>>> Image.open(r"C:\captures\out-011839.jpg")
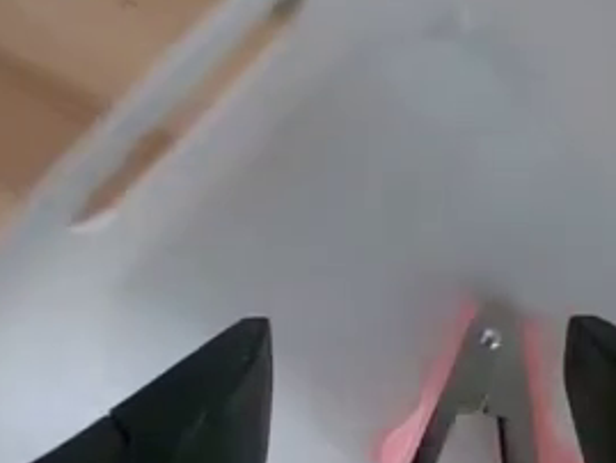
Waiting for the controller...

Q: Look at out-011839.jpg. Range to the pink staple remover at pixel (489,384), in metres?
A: 0.184
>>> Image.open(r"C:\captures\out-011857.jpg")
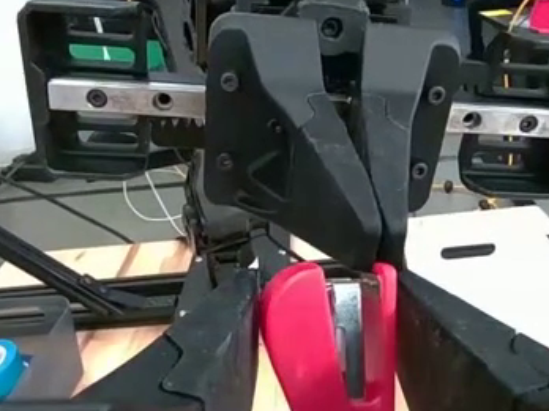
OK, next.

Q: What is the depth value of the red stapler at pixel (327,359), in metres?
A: 0.095
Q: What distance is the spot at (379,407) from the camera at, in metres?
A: 0.096
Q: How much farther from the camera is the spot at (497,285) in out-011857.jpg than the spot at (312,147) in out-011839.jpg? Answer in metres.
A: 0.296
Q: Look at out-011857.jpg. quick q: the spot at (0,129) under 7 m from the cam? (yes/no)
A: yes
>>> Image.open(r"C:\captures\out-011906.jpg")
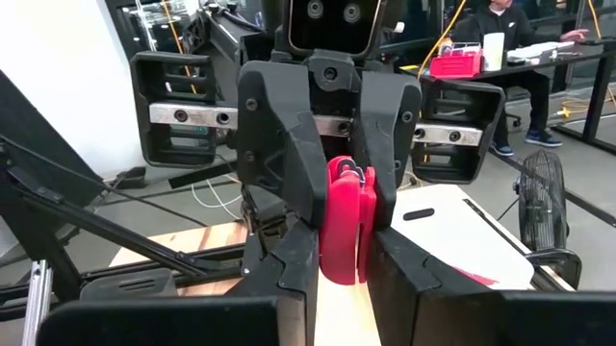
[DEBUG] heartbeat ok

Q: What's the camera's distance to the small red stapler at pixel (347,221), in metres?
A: 0.091
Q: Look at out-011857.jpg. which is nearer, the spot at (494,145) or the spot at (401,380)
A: spot at (401,380)
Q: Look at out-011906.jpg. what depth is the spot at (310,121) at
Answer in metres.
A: 0.123
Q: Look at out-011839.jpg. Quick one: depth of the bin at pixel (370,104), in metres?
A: 0.184
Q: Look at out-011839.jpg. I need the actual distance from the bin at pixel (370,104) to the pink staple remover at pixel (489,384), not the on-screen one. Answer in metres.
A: 0.076
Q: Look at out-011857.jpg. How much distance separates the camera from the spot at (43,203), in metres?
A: 2.942
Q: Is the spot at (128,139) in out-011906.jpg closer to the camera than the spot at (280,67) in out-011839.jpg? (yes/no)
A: no
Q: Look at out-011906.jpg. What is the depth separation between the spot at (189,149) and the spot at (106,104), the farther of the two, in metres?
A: 2.852
